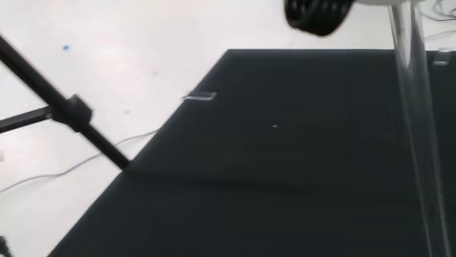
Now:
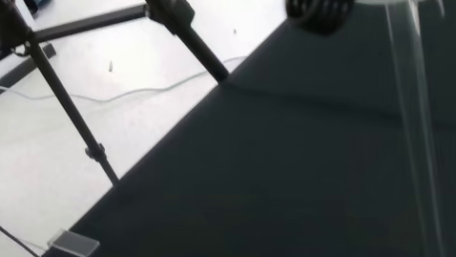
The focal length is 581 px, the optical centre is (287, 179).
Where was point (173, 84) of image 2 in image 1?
[69, 168]
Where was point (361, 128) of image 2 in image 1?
[253, 201]
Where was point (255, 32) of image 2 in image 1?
[148, 111]
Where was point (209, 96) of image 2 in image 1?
[114, 184]
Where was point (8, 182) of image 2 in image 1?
out of view
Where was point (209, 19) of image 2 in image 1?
[101, 102]
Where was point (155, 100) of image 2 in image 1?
[52, 186]
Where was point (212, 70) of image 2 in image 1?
[115, 160]
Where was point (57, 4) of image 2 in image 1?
out of view
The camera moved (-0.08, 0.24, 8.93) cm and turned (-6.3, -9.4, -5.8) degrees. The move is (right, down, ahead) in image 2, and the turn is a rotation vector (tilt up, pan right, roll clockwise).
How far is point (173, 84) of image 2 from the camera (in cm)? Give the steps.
In image 1: (69, 168)
Lens distortion: small
With the camera's turn undone = (69, 168) rotated by (6.3, 9.4, 5.8) degrees = (176, 89)
Parallax in y = 89 - 84 = 5 px, too small to triangulate
Depth by eye: about 210.2 cm
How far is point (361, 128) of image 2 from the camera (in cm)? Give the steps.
In image 1: (253, 201)
Lens distortion: small
With the camera's turn undone = (253, 201) rotated by (6.3, 9.4, 5.8) degrees = (350, 138)
Parallax in x = 350 - 361 = -11 px
Pixels from centre = 350 - 287 = 63 px
Depth = (focal length * move right - pixels from centre * move ahead) / parallax = (581 * (-0.08) - 63 * 8.93) / (-11) = (-46.48 - 562.59) / (-11) = -609.07 / (-11) = 55.4 cm
